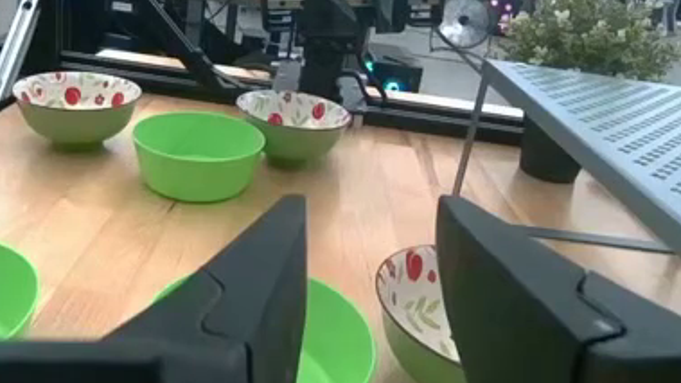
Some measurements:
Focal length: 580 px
Does the claw lie to the right of the speckled bowl located at (408, 286) here? Reply YES or NO.
NO
In image coordinates, must the speckled bowl located at (408, 286) move up or down to reach the plain green mini bowl located at (336, 356)?
down
Does the gripper overshoot the plain green mini bowl located at (336, 356) with its fingertips when it advances 300 mm in its pointing direction? Reply YES or NO.
YES
